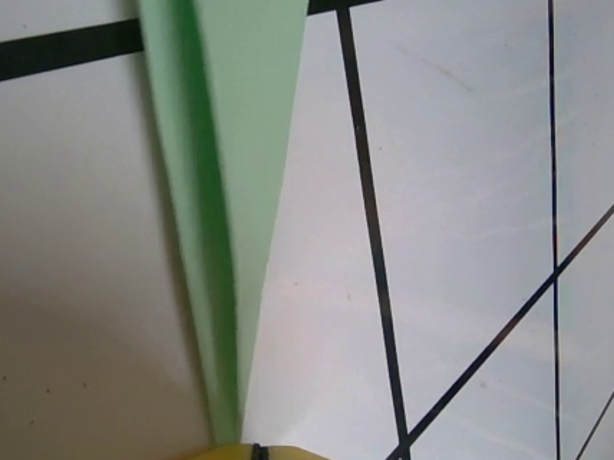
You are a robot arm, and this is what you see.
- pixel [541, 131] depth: 18.1 centimetres
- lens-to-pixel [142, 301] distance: 7.7 centimetres
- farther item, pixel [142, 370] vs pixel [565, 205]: Pixel [565, 205]
